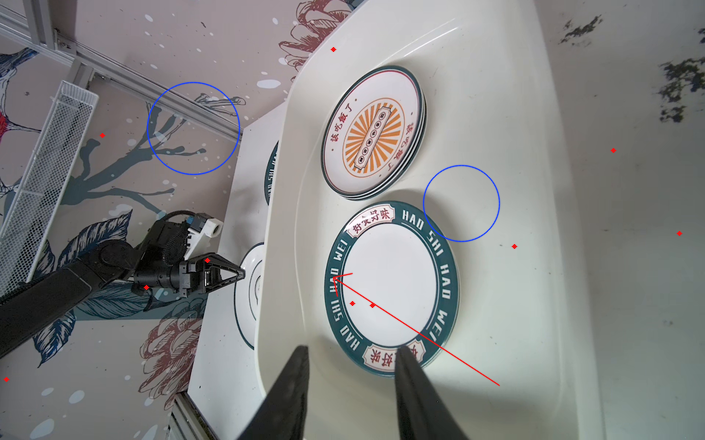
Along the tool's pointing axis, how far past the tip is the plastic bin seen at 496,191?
~6.5 inches
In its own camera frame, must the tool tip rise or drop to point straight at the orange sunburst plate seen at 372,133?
Up
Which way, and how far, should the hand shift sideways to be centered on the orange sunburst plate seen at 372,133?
1.4 inches right
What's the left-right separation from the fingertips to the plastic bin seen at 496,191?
5.8 inches right
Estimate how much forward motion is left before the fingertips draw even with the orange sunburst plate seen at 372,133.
~12.1 inches
